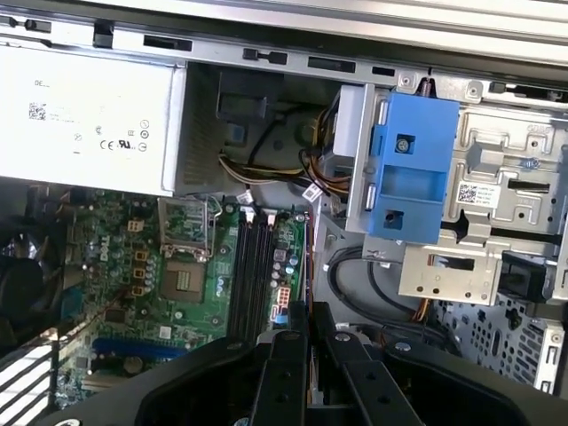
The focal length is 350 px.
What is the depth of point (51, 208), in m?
0.305
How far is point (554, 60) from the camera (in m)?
0.189
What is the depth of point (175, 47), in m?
0.194
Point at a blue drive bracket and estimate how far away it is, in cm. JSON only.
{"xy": [413, 145], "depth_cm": 19.9}
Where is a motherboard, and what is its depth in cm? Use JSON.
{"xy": [174, 268], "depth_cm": 35.6}
